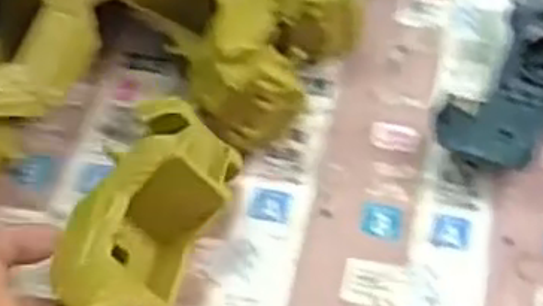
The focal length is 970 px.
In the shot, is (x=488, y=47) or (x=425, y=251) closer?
(x=425, y=251)

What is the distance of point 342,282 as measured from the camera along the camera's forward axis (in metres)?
0.48

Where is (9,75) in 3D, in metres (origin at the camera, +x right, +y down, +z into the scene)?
(-0.133, -0.040, 0.509)

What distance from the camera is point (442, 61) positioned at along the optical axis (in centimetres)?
57.0

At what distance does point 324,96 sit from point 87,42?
0.13m

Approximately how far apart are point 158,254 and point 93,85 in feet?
0.42

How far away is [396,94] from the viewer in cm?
55.1

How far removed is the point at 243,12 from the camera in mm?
517

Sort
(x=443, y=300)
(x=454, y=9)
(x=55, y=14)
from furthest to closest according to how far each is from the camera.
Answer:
(x=454, y=9) > (x=55, y=14) > (x=443, y=300)

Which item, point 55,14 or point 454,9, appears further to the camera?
point 454,9

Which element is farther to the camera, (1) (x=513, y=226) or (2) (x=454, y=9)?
(2) (x=454, y=9)

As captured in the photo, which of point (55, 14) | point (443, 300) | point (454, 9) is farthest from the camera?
point (454, 9)

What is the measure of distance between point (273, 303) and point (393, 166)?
104 mm

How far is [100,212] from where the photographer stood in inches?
17.68

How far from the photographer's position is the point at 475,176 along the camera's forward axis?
0.52 metres

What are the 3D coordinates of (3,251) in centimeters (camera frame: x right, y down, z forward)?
(-11.2, 4.1, 41.6)

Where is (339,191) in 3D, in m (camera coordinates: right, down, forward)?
(0.036, 0.021, 0.518)

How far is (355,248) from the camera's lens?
0.50 meters

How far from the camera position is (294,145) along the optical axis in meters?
0.54

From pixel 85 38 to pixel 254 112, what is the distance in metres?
0.10

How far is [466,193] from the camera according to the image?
20.11 inches

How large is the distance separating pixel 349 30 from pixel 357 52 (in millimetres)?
26
